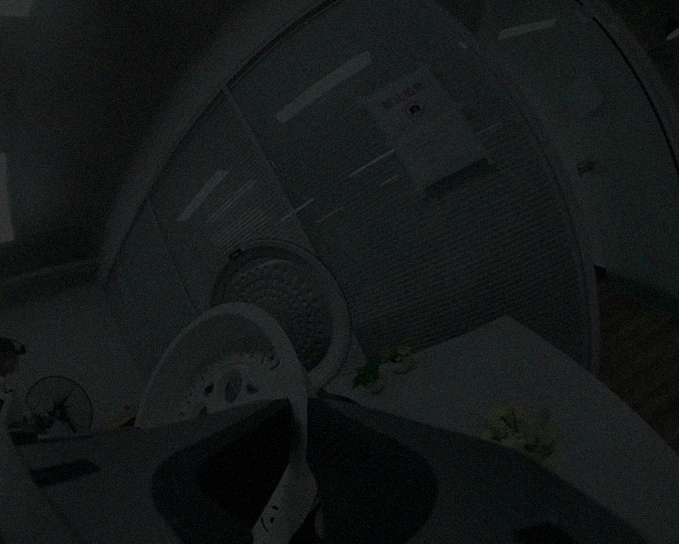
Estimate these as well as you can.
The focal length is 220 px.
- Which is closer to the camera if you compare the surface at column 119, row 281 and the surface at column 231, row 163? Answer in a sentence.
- That would be the surface at column 231, row 163.
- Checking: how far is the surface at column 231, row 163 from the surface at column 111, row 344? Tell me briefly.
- 3.13 m or so.
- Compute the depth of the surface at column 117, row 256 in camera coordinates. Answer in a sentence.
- The surface at column 117, row 256 sits about 1.76 m away.
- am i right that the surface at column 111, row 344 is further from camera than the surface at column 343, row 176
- Yes.
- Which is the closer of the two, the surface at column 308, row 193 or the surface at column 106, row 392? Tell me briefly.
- Should be the surface at column 308, row 193.
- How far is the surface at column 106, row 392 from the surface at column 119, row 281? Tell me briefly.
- Roughly 1.59 m in a straight line.
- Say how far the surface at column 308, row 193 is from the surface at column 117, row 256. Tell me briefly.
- Roughly 2.46 m.
